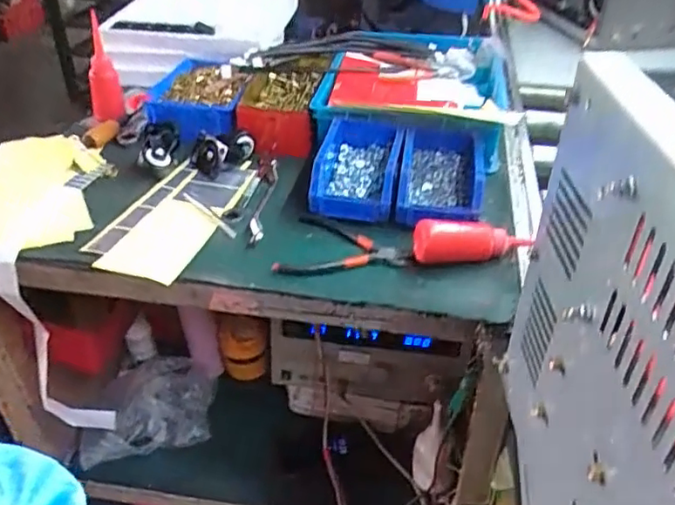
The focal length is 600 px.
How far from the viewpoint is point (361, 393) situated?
1.032m

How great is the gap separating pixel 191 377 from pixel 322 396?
231 mm

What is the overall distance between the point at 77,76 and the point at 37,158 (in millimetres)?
1920

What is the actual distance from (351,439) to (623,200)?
0.763 metres

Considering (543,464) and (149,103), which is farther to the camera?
(149,103)

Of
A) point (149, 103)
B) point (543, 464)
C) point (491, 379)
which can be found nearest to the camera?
point (543, 464)

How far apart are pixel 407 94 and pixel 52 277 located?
1.887ft

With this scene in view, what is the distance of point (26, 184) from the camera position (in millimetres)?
815

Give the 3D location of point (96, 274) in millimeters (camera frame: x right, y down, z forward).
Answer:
(-271, 25, 672)

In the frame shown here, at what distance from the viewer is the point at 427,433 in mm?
933

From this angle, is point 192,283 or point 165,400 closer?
point 192,283

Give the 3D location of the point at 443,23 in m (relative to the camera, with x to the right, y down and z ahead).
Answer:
(0.225, -0.487, 1.273)

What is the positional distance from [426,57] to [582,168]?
0.686m

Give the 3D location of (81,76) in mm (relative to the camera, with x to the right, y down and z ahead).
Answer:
(-1081, -746, 2530)

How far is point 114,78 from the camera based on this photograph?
95.0cm

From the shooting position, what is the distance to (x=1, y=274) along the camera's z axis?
693mm

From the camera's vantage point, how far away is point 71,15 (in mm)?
2538

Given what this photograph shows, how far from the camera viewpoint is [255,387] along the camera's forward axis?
1.131m

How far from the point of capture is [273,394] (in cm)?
112.1

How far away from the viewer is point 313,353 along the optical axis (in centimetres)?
98.6

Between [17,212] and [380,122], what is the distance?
1.585ft

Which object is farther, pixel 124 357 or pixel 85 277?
pixel 124 357

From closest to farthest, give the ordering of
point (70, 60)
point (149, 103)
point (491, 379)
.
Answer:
point (491, 379) < point (149, 103) < point (70, 60)
